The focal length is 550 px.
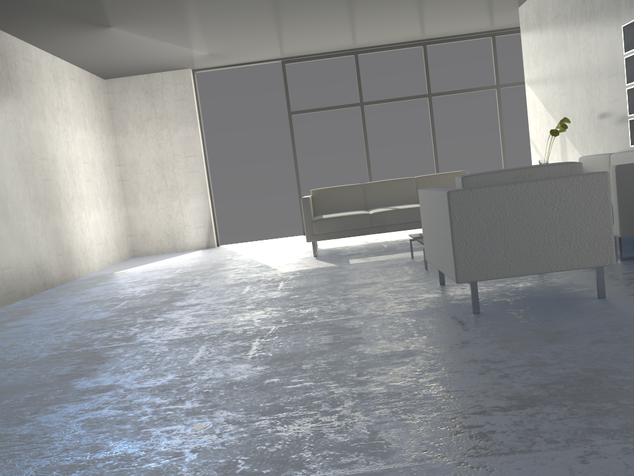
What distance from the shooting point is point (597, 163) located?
4.69 m

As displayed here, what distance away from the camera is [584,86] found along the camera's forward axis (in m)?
5.24

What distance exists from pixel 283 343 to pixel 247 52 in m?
5.48

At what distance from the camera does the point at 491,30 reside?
24.8 ft

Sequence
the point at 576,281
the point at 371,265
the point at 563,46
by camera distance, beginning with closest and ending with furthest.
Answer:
1. the point at 576,281
2. the point at 371,265
3. the point at 563,46

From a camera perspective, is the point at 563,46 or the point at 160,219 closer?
the point at 563,46

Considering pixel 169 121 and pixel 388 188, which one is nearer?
pixel 388 188

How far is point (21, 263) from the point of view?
502 cm

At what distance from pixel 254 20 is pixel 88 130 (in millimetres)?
2607

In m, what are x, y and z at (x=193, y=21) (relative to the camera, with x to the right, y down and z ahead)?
(-1.26, -2.21, 5.60)

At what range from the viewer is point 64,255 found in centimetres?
584

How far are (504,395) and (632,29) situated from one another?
13.4ft

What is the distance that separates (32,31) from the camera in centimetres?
529

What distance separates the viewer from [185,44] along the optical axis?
21.0ft

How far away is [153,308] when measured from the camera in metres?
3.75

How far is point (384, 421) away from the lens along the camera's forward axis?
158 centimetres

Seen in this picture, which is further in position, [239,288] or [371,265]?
[371,265]

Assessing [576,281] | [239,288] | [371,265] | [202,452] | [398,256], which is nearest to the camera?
[202,452]

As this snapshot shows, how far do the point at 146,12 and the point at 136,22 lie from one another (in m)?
0.29

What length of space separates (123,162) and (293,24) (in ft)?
10.5

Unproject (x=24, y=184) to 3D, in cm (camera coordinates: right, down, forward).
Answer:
(-279, -51, 524)

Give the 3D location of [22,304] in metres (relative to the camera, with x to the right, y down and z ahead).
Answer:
(-2.54, 0.57, 4.73)

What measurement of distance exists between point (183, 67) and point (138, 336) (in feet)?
17.6
